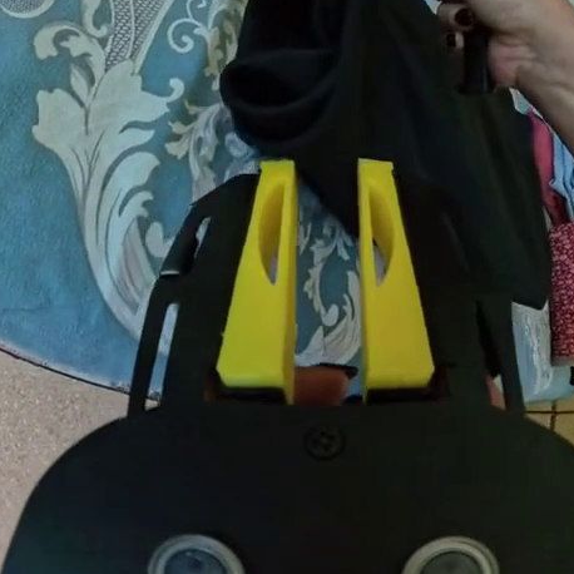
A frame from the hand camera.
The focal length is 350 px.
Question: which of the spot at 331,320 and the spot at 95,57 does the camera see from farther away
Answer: the spot at 331,320

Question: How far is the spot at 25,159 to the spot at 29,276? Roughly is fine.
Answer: approx. 5 cm

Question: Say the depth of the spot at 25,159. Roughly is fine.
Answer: approx. 13 cm

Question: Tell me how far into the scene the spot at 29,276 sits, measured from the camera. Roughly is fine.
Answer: approx. 14 cm

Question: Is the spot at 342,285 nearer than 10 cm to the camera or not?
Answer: no

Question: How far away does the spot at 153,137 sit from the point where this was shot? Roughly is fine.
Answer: approx. 17 cm

